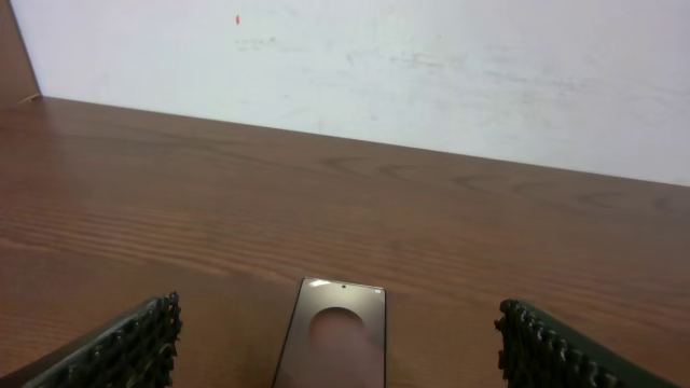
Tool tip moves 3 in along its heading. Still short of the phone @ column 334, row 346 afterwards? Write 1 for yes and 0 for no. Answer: 1
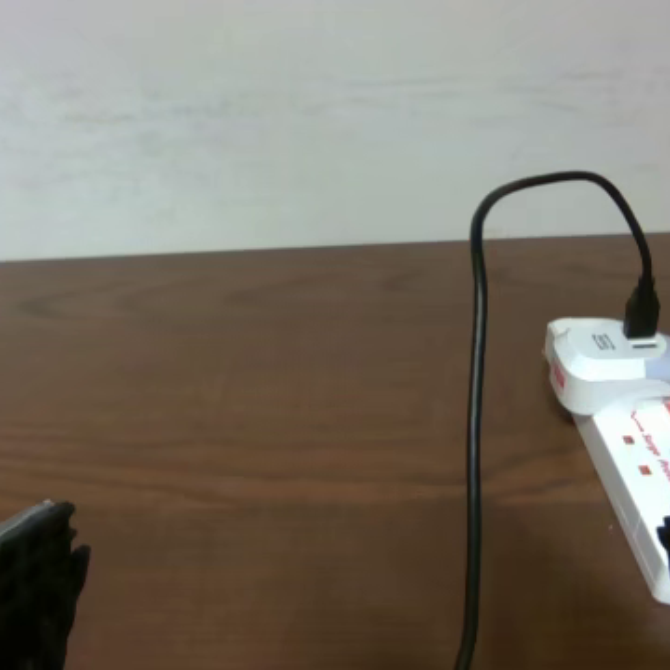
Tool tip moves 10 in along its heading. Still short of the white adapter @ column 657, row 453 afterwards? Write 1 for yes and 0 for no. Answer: 0
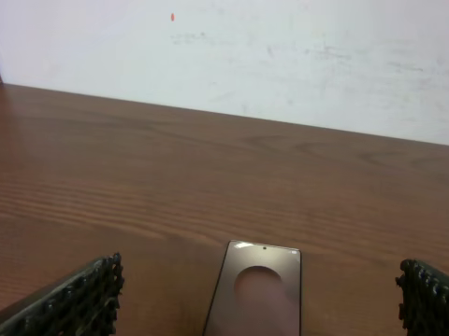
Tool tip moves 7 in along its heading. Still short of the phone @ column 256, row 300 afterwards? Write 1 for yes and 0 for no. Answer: 0
